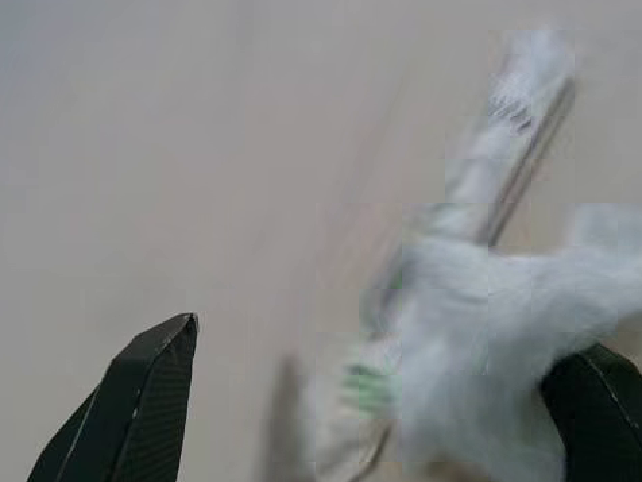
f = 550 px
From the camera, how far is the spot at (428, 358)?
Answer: ~9.5 cm
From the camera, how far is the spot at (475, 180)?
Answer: ~13.9 cm
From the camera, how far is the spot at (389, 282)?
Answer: ~13.5 cm
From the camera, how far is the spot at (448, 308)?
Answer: ~9.4 cm
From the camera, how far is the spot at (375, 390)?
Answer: ~12.8 cm
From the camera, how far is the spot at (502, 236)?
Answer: ~13.5 cm
